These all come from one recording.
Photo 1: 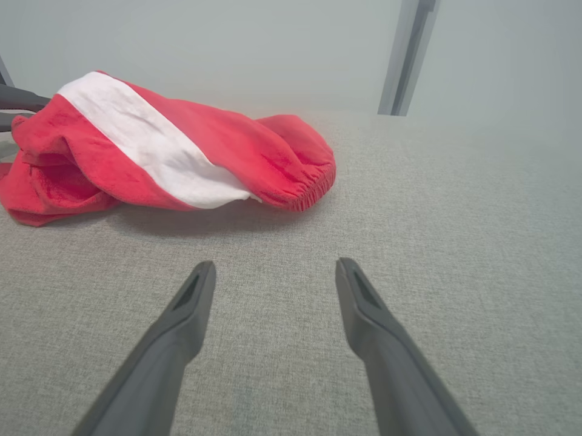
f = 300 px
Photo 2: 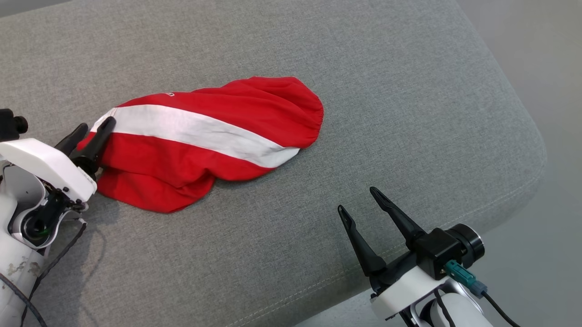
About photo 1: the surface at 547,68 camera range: 0.586 metres
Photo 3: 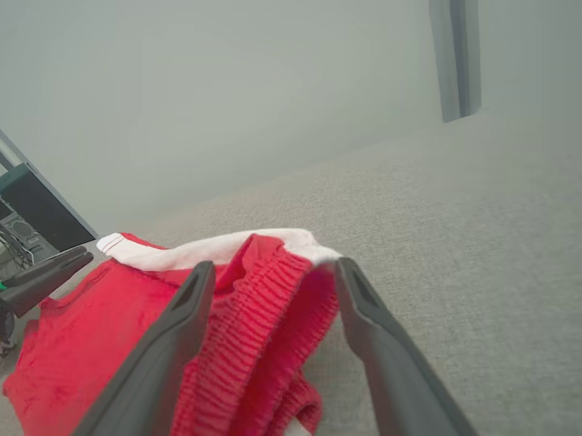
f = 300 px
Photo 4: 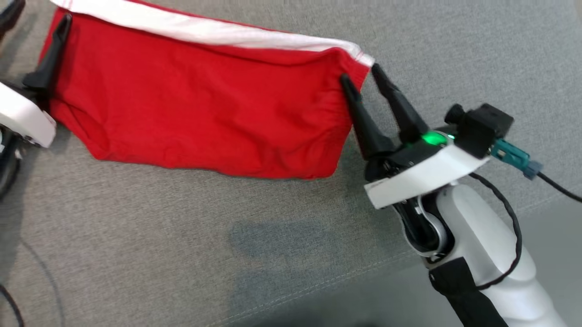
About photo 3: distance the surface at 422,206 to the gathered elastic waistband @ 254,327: 0.167 metres
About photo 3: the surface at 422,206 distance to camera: 0.225 metres
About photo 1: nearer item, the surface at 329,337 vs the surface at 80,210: the surface at 329,337
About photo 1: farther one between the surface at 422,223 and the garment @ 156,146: the surface at 422,223
